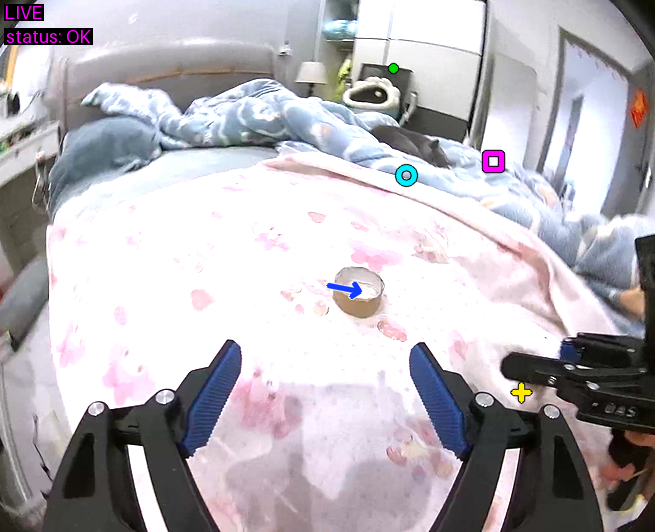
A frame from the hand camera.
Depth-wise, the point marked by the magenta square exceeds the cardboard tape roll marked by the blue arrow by 343 millimeters.
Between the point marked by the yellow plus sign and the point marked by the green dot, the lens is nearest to the point marked by the yellow plus sign.
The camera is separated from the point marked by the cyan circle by 376 millimeters.
